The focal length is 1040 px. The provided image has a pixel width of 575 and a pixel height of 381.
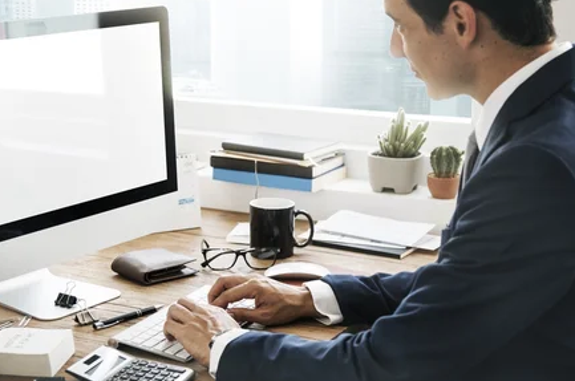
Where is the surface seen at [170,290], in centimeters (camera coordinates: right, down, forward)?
(-22, 19, 197)

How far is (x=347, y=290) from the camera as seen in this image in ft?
5.92

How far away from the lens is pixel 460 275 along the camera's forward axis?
4.47 ft

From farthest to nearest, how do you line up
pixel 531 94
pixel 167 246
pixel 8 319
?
pixel 167 246, pixel 8 319, pixel 531 94

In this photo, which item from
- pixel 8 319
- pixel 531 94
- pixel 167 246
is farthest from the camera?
pixel 167 246

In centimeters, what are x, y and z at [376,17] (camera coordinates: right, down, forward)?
(23, -44, 266)

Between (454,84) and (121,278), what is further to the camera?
(121,278)

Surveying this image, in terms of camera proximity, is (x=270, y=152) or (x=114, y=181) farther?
(x=270, y=152)

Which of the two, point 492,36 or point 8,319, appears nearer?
point 492,36

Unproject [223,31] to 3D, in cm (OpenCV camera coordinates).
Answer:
(-17, -43, 284)

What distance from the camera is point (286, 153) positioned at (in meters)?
2.48

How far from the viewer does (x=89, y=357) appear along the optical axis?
157 cm

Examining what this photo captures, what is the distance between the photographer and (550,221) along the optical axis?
4.32 ft

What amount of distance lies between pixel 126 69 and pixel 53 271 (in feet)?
1.41

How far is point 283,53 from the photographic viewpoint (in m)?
2.78

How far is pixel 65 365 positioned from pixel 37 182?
38cm

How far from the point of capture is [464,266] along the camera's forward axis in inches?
53.7

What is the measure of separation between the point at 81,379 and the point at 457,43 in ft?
2.40

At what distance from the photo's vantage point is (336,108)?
276cm

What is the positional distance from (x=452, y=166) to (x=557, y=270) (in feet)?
3.57

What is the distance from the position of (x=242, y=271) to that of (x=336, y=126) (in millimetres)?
729

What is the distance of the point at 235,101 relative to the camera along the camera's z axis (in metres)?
2.85

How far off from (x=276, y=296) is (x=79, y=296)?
1.26ft
